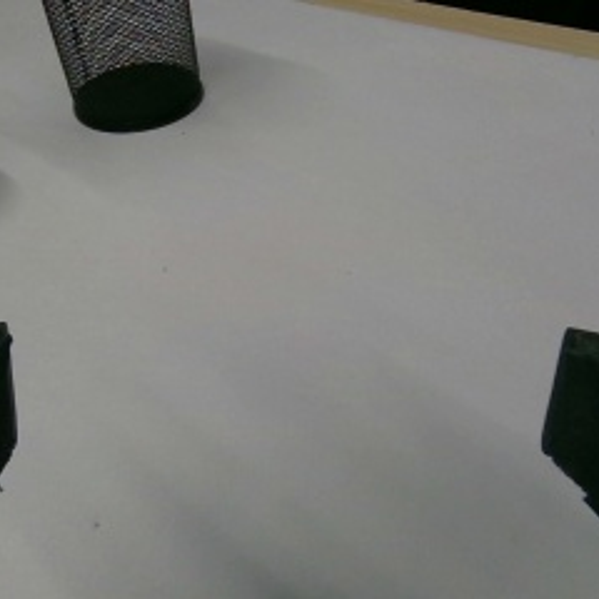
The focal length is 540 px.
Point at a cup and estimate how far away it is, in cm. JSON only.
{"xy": [123, 38], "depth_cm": 28.7}
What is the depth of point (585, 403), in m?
0.081
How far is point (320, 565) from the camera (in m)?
0.147
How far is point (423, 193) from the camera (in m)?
0.251
